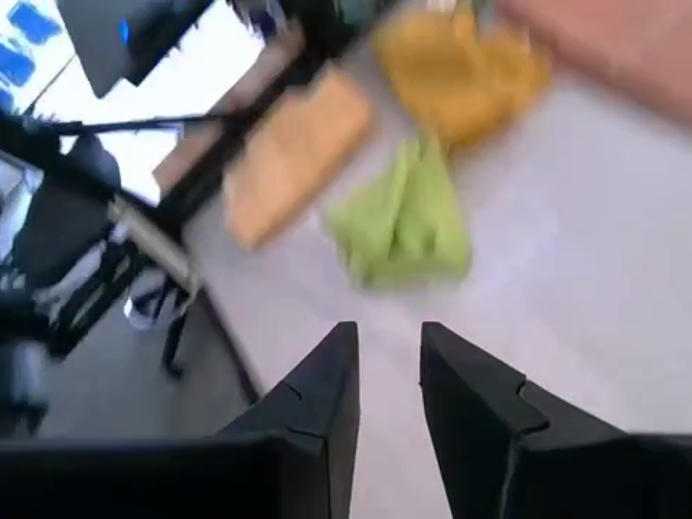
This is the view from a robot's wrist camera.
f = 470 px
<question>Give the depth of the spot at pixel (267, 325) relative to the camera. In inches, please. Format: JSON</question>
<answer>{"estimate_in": 21.7}</answer>
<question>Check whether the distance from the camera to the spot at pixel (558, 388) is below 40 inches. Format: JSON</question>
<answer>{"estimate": true}</answer>
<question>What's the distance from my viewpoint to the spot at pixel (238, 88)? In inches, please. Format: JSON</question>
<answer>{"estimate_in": 29.8}</answer>
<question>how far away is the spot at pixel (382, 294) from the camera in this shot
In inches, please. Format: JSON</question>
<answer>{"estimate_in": 19.1}</answer>
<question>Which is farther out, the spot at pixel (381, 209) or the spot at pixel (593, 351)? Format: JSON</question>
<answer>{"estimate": "spot at pixel (381, 209)"}</answer>
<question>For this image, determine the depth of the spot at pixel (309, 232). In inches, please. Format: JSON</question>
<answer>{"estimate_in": 22.6}</answer>
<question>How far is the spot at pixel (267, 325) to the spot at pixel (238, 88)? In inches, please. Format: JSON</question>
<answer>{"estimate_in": 16.4}</answer>
